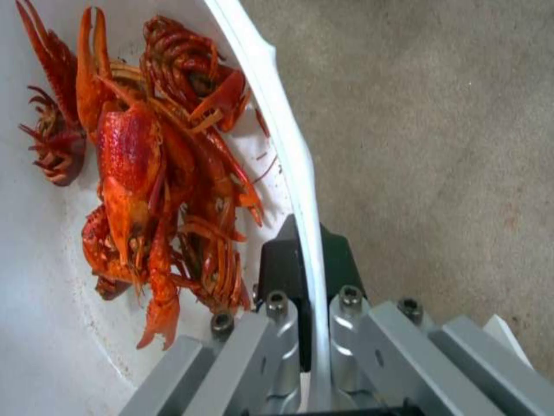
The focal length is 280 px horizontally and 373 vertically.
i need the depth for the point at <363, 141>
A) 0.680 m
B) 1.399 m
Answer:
A
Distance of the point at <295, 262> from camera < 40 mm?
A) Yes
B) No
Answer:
B
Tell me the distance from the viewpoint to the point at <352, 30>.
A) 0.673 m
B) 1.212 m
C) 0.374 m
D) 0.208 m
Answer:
A
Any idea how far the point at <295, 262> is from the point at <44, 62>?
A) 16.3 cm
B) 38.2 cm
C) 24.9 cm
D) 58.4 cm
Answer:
A
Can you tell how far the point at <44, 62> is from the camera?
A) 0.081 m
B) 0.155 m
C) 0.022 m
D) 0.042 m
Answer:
B
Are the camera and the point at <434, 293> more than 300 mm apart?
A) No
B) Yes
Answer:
B
